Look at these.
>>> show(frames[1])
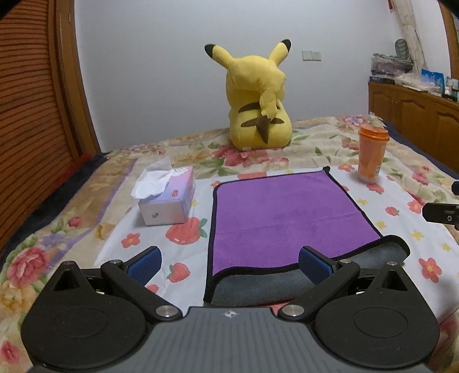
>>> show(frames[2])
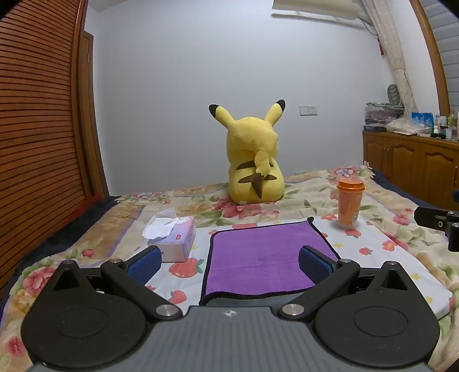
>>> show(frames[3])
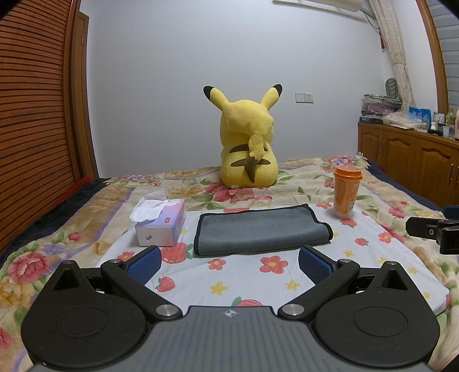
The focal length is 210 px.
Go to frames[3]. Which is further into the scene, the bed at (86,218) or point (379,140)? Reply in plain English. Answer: Point (379,140) lies farther out.
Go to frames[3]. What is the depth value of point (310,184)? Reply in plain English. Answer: Somewhere near 84.5cm.
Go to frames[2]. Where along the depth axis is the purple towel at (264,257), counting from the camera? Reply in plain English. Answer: About 46.4cm from the camera.
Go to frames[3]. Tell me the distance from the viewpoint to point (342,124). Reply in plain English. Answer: 175.4cm.
